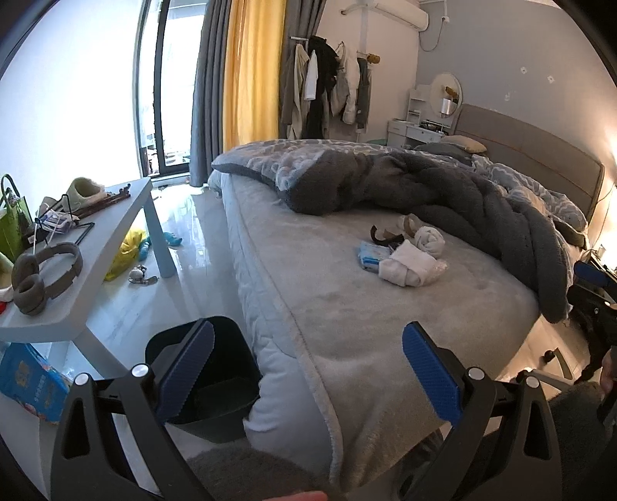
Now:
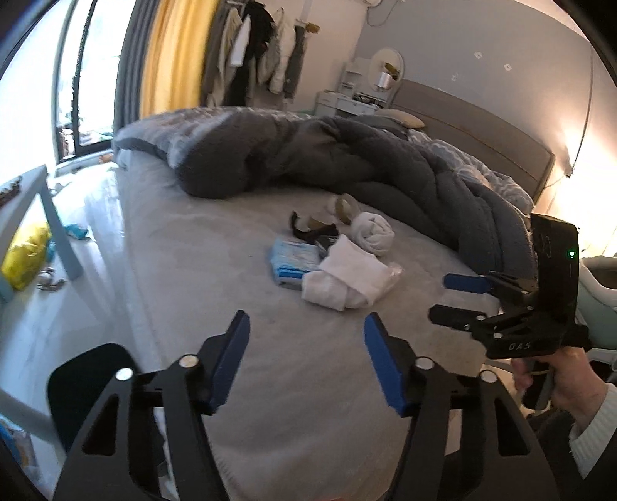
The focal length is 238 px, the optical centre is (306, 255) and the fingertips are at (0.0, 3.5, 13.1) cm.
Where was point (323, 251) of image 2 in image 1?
[393, 251]
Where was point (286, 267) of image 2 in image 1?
[368, 257]
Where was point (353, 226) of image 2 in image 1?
[416, 237]
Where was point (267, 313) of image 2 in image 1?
[355, 282]
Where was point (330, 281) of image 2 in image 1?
[396, 265]
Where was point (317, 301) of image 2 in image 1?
[388, 278]
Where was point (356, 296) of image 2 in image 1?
[412, 275]
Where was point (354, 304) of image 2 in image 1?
[411, 281]
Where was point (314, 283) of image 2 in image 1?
[386, 266]
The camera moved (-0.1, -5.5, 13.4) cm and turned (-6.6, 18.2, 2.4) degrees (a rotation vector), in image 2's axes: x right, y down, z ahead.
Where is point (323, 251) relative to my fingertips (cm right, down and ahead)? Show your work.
In image 1: (393, 251)
Lens distortion: small
Corrected for the turn = (393, 251) rotated by (6.6, -18.2, -2.4) degrees = (313, 222)
Parallax in y = 222 − 251 = -29 px
Pixels from centre = 222 − 255 = -33 px
Depth = (focal length × move down − pixels from centre × move ahead) ÷ parallax = (238 × (-5.5) − (-33) × 13.4) ÷ (-29) = (-1309 − (-442.2)) ÷ (-29) = -866.8 ÷ (-29) = 29.9 cm
Right of the camera = (x − centre x) × depth ÷ focal length = (323 − 306) × 29.9 ÷ 238 = 2.1 cm
Down from the camera = (y − centre y) × depth ÷ focal length = (251 − 255) × 29.9 ÷ 238 = -0.5 cm
Offset = (right, down, depth) − fingertips = (2.1, -0.5, 29.9) − (0.0, 3.5, 13.1) = (2.1, -4.0, 16.8) cm
Between the fingers? no
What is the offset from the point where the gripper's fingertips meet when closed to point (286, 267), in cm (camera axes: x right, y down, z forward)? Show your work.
In image 1: (368, 257)
Lens distortion: small
Corrected for the turn = (368, 257) rotated by (6.6, -18.2, -2.4) degrees = (291, 229)
Parallax in y = 229 − 267 = -38 px
Pixels from centre = 229 − 255 = -26 px
Depth = (focal length × move down − pixels from centre × move ahead) ÷ parallax = (238 × (-5.5) − (-26) × 13.4) ÷ (-38) = (-1309 − (-348.4)) ÷ (-38) = -960.6 ÷ (-38) = 25.3 cm
Right of the camera = (x − centre x) × depth ÷ focal length = (286 − 306) × 25.3 ÷ 238 = -2.1 cm
Down from the camera = (y − centre y) × depth ÷ focal length = (267 − 255) × 25.3 ÷ 238 = 1.3 cm
Offset = (right, down, depth) − fingertips = (-2.1, 1.3, 25.3) − (0.0, 3.5, 13.1) = (-2.1, -2.2, 12.2) cm
Between the fingers? no
